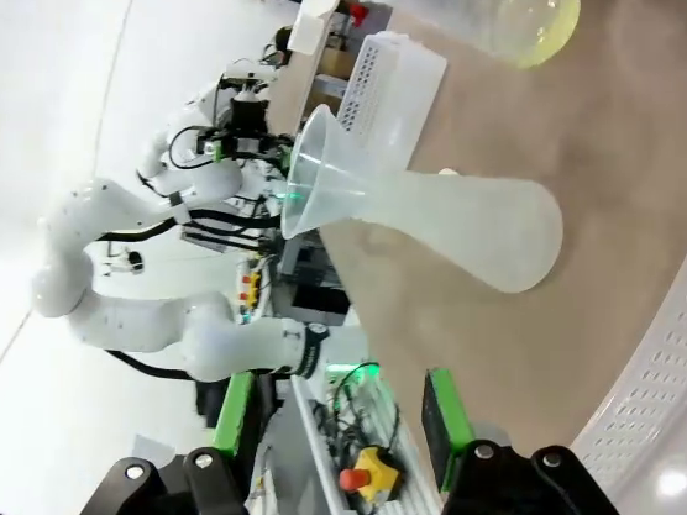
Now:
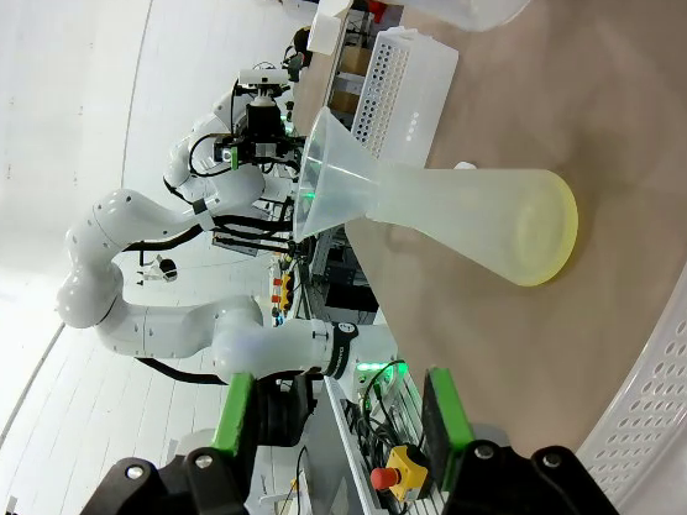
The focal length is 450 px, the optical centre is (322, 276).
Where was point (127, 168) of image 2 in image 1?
[99, 158]
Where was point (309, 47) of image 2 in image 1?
[290, 46]
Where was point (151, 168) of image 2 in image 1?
[122, 159]
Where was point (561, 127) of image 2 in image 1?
[550, 140]
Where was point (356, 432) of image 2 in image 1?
[324, 433]
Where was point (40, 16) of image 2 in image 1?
[21, 0]
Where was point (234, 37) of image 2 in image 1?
[213, 32]
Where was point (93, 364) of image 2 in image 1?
[57, 357]
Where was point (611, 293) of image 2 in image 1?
[594, 303]
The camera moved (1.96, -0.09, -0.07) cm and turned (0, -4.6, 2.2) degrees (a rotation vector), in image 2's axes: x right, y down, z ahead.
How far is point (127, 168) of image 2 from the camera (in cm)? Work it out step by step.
In image 1: (99, 158)
Lens distortion: too large to triangulate
Estimated depth: about 404.8 cm
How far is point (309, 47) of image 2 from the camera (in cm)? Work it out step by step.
In image 1: (290, 46)
Lens distortion: too large to triangulate
Estimated depth: about 164.3 cm
